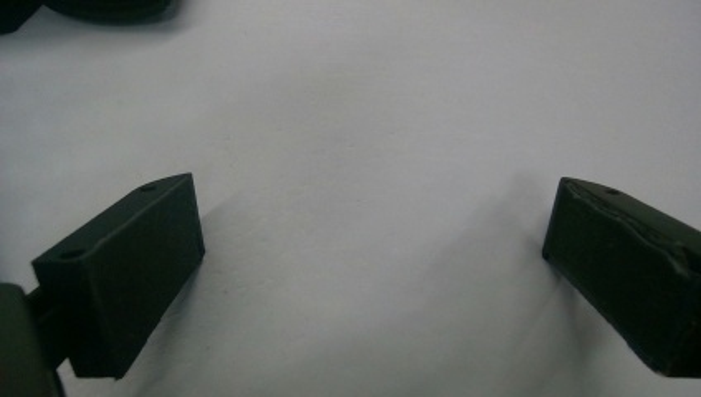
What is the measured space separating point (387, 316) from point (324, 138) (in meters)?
0.056

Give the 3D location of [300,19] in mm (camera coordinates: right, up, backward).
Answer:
(-19, 66, -132)

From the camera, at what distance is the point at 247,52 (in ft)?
0.409

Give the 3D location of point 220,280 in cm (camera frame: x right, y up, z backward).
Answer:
(-3.4, -2.1, -9.3)

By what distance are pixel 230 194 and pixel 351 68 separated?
0.194 ft

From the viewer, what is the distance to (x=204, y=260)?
0.312 feet

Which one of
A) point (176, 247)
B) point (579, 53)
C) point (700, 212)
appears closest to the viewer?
point (176, 247)

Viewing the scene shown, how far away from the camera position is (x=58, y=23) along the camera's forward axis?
0.417 feet

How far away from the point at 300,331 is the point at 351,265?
0.021m

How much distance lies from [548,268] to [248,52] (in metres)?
0.117

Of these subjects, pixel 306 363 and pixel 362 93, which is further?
pixel 362 93

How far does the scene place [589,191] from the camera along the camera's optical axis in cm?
7.4

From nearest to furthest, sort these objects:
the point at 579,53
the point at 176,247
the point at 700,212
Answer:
the point at 176,247, the point at 700,212, the point at 579,53

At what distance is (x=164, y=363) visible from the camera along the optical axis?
85 millimetres

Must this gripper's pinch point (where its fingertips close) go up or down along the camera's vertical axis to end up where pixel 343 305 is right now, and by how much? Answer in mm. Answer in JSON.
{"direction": "down", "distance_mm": 32}

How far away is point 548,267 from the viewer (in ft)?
0.320

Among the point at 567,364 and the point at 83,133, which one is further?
the point at 83,133

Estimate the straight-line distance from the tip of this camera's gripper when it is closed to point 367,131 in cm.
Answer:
1.7

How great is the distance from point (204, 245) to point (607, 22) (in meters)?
0.164

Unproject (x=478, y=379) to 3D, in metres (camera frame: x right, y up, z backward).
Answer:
(0.031, -0.043, -0.086)

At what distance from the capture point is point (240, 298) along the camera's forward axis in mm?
91

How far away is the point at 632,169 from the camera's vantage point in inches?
4.38

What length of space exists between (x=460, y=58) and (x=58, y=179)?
13.3 cm

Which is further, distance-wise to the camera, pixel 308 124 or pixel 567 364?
pixel 308 124

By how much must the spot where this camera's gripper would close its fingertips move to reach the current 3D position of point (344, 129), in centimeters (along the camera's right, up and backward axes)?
(-0.7, 1.7, -0.5)

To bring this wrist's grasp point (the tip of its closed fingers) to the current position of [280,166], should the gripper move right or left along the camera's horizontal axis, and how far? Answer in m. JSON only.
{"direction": "left", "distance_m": 0.026}

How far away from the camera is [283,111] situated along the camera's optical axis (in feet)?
0.378
